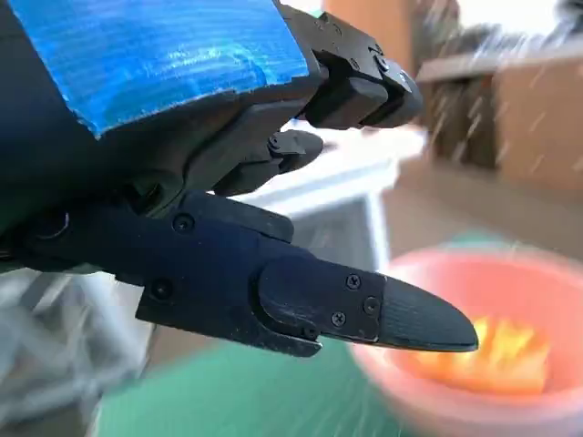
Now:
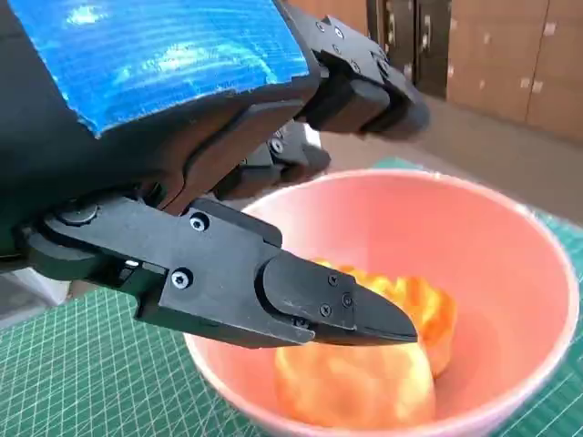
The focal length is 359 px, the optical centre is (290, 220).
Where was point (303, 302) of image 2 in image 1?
moved
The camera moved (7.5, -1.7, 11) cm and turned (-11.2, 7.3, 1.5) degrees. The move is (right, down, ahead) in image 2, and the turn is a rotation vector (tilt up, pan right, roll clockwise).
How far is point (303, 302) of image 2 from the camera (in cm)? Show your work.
Match in image 1: it moved, so can't triangulate
Estimated depth ≈ 9.8 cm
